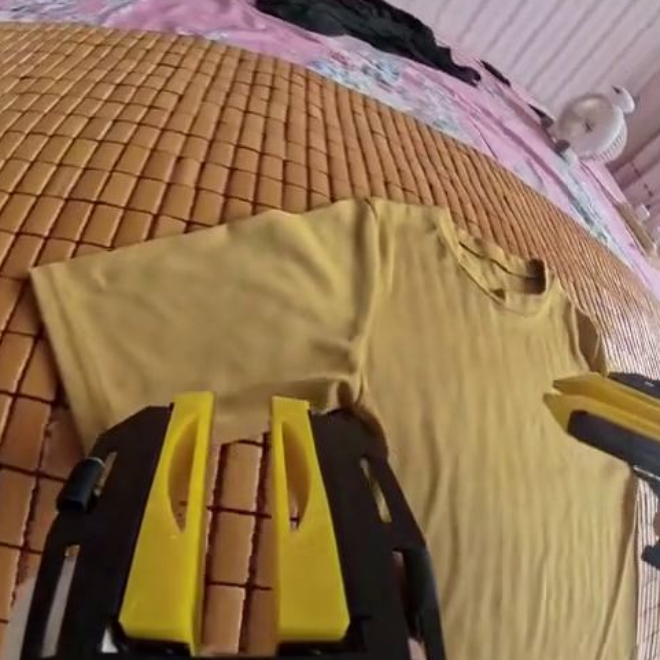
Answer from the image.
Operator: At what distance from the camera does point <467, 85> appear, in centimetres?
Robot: From where the picture was taken, point <467, 85> is about 111.5 cm away.
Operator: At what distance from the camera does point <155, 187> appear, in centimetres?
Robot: From where the picture was taken, point <155, 187> is about 33.5 cm away.
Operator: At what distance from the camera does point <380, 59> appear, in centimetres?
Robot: From where the picture was taken, point <380, 59> is about 87.9 cm away.
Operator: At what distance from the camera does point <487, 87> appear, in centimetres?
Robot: From where the picture was taken, point <487, 87> is about 126.3 cm away.
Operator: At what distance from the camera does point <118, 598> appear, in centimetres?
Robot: From where the picture was taken, point <118, 598> is about 5.0 cm away.
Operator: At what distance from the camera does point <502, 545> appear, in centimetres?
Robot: From where the picture was taken, point <502, 545> is about 31.9 cm away.
